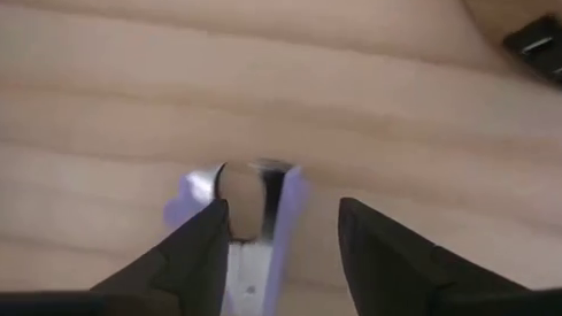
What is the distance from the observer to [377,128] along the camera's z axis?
148 mm

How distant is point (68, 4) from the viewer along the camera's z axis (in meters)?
0.146

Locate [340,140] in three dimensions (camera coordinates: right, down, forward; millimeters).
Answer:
(23, -7, 148)

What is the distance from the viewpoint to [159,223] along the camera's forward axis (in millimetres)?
146

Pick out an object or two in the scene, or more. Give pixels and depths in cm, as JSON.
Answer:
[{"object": "small purple-and-silver staple remover", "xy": [246, 229], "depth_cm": 13.6}]

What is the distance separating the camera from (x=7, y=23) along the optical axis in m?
0.145

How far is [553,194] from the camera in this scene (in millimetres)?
152

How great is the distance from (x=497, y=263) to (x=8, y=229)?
0.195 meters

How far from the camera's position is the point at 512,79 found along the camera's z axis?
0.488 feet

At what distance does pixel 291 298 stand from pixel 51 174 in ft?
0.357

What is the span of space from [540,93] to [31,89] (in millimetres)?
203

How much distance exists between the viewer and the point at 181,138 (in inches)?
5.79

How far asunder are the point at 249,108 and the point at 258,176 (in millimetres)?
28

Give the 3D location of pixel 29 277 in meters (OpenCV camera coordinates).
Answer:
(-0.102, 0.049, 0.144)

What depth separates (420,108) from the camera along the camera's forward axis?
0.149 metres
